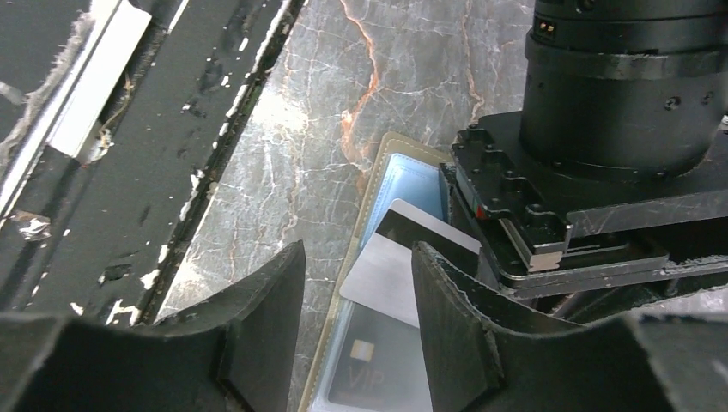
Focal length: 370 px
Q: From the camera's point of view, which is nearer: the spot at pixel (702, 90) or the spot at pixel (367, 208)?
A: Closer: the spot at pixel (702, 90)
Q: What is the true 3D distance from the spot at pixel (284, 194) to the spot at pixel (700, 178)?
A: Somewhere around 15.6 centimeters.
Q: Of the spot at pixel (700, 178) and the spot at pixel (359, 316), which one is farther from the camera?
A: the spot at pixel (359, 316)
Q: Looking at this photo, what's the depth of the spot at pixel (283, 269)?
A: 10.8 centimeters.
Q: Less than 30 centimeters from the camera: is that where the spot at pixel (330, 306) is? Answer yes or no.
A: yes
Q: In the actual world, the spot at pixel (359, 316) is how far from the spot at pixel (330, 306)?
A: Just about 1.8 centimeters.
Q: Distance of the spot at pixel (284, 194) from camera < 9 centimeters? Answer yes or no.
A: no
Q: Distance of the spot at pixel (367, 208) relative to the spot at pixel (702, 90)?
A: Around 13.5 centimeters.
